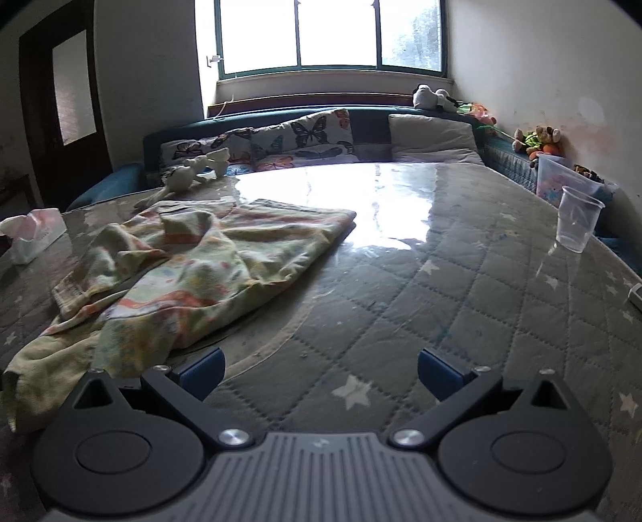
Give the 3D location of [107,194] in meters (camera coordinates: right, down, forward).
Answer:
(-1.071, -0.418, 1.172)

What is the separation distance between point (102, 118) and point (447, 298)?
2.343m

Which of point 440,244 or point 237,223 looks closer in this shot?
point 440,244

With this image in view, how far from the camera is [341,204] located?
408mm

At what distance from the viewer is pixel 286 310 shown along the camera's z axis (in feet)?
0.781

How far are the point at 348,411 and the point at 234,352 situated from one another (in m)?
0.091

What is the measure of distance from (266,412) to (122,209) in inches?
20.67

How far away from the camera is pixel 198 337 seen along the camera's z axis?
212 millimetres

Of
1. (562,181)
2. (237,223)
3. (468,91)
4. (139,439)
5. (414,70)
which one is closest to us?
(139,439)

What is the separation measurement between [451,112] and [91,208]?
2130 mm

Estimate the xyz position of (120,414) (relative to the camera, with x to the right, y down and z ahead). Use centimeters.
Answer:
(-4.9, 3.3, 5.5)

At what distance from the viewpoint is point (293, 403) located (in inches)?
6.63

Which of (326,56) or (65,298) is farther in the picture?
(326,56)

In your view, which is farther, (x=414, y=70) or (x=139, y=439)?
(x=414, y=70)

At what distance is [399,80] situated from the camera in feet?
6.924

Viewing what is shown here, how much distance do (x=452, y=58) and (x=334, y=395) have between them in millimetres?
3061

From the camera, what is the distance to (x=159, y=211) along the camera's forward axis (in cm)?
35.4

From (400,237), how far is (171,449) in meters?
0.314

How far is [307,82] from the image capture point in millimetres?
2038

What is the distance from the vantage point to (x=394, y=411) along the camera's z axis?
0.524 ft

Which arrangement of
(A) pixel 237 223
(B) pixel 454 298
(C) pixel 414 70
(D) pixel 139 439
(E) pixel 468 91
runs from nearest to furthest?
(D) pixel 139 439 < (B) pixel 454 298 < (A) pixel 237 223 < (E) pixel 468 91 < (C) pixel 414 70

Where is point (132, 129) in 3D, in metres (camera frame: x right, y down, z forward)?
(-1.287, -1.012, 1.554)

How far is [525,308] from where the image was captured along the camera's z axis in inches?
8.67
